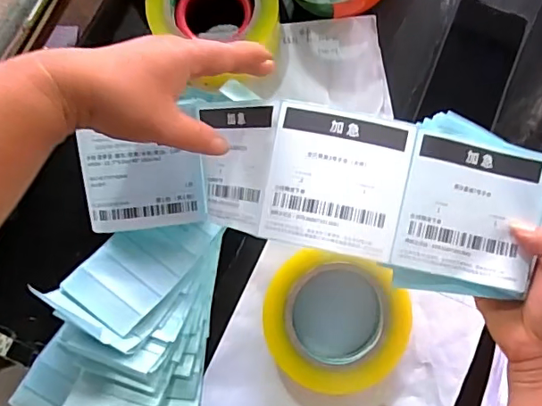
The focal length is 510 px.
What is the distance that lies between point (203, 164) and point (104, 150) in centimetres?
8.1

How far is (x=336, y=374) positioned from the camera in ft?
1.36

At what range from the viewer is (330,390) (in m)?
0.42

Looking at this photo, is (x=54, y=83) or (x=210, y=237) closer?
(x=54, y=83)

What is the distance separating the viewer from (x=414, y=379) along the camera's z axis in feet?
1.47

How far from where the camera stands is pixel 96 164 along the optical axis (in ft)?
1.45

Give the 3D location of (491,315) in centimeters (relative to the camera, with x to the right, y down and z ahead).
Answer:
(16.7, 8.5, 37.6)

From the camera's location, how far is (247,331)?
1.515 ft

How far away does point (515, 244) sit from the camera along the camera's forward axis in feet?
1.16

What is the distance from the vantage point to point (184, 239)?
1.530ft

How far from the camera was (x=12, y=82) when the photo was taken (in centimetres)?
29.5

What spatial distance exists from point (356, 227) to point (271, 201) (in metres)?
0.06

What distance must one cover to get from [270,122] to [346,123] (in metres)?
0.06

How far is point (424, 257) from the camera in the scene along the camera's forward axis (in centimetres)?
36.0

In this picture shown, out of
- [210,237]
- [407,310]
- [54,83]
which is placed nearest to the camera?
[54,83]

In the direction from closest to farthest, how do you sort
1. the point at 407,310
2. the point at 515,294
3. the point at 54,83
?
the point at 54,83 → the point at 515,294 → the point at 407,310

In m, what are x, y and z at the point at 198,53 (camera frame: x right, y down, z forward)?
(-0.047, -0.101, 0.349)

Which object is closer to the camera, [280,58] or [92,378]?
[92,378]

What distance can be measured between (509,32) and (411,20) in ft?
0.32

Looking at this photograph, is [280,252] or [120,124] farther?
[280,252]

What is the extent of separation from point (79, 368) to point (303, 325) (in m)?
0.19

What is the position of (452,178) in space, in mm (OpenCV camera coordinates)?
(130, -18, 357)

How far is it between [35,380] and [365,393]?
0.28 m
